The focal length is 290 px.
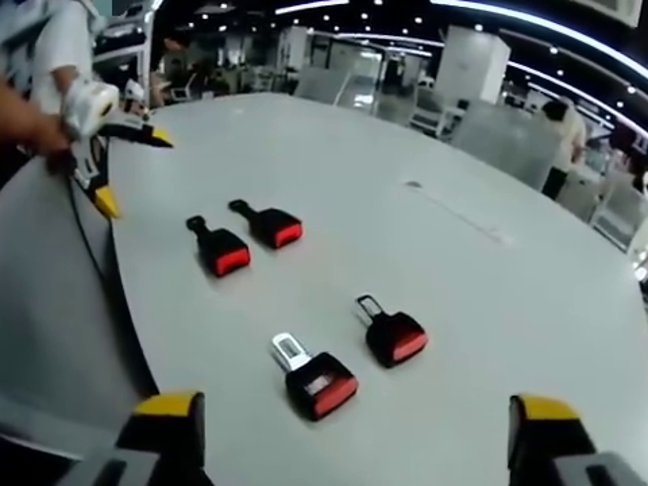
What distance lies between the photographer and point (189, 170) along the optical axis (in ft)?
1.91

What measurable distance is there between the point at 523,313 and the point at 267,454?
1.206 feet

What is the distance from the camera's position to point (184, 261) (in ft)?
1.13

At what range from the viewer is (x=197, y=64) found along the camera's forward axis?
461.2cm

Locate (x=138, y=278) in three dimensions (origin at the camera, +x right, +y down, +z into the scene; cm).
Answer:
(-23.9, 3.9, 30.8)

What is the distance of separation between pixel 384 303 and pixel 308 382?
14.6cm

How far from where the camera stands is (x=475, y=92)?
3.79 m

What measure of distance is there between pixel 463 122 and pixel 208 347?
127.0 centimetres

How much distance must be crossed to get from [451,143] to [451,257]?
910mm

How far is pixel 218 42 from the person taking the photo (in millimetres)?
4587

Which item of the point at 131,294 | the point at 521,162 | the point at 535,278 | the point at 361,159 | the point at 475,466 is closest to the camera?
the point at 475,466

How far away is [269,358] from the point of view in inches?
9.77

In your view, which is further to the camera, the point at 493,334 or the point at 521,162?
the point at 521,162

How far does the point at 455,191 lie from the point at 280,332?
565mm

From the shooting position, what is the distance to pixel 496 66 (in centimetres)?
353.2

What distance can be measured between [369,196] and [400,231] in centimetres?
11.9

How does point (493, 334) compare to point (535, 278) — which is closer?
point (493, 334)

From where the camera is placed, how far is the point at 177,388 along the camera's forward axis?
20.7cm

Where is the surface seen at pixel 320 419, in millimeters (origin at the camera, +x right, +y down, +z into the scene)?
(-5, 144, 202)

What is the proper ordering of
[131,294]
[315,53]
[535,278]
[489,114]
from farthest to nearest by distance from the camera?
[315,53], [489,114], [535,278], [131,294]

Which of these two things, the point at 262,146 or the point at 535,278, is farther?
the point at 262,146

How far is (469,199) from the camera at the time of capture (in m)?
0.61

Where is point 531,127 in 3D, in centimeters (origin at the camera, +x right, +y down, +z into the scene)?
(81.2, -49.4, 85.5)
